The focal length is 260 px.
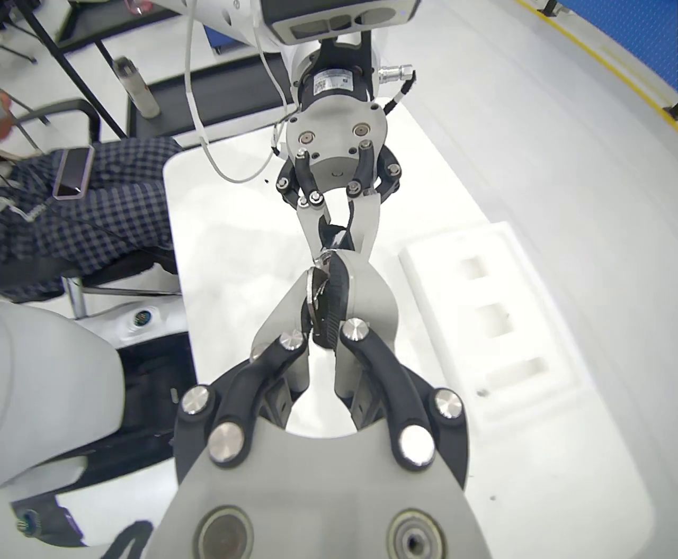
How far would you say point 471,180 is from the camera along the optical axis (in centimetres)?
126.8

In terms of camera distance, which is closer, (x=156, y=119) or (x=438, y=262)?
(x=438, y=262)

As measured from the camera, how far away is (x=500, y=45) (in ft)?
5.693

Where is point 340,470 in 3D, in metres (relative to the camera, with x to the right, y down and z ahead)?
(0.002, 0.045, 0.055)

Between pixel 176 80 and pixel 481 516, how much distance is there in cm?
159.8

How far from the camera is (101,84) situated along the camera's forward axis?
165.9 cm

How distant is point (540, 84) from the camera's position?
156.3 cm

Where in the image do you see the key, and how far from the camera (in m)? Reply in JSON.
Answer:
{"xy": [316, 288], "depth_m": 0.112}

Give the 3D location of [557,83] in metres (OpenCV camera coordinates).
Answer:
(1.591, -1.309, 1.573)

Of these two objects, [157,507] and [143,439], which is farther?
[143,439]

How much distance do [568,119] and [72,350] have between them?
7.894 ft

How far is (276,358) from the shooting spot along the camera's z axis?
3.14 inches

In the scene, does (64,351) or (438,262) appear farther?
(438,262)

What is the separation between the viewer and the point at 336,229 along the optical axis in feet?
0.613

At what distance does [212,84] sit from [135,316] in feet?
3.117

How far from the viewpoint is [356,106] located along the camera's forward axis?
18.2cm

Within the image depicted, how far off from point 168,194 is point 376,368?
61.5 centimetres

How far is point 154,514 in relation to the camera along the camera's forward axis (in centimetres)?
53.9
